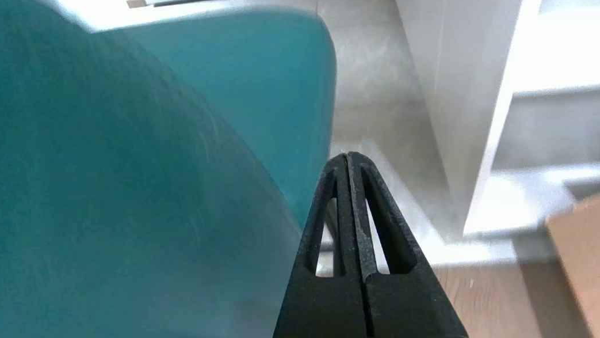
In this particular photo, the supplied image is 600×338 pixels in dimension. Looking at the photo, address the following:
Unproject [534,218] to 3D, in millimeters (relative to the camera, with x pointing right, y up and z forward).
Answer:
(464, -98, 706)

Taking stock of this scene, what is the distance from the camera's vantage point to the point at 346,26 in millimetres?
1664

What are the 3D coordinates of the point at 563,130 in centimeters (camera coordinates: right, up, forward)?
(62.1, 9.0, 84.3)

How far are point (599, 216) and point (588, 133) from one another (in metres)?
0.322

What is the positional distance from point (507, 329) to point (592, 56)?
51.0cm

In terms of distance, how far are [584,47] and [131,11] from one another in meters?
2.258

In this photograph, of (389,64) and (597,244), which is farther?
(389,64)

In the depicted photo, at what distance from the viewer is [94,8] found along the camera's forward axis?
2.308 m

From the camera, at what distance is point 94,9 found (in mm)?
2310

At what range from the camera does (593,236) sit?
23.57 inches

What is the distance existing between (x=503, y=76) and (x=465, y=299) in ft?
1.584

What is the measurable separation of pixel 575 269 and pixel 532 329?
166 millimetres

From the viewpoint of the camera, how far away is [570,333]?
667 millimetres

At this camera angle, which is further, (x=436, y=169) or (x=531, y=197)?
(x=436, y=169)

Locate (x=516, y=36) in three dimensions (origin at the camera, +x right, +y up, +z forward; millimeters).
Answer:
(263, 160, 439)

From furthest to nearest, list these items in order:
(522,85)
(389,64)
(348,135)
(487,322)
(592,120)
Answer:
(389,64)
(348,135)
(592,120)
(487,322)
(522,85)

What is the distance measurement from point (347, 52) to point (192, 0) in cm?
111.4

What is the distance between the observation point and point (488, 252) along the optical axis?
2.650ft

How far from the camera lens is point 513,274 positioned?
762mm

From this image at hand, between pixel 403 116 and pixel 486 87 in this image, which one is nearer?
pixel 486 87

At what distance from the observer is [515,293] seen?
73.6 centimetres

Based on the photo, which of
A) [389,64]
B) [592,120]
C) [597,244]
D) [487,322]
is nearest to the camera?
[597,244]

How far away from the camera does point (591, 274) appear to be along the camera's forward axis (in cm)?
57.3
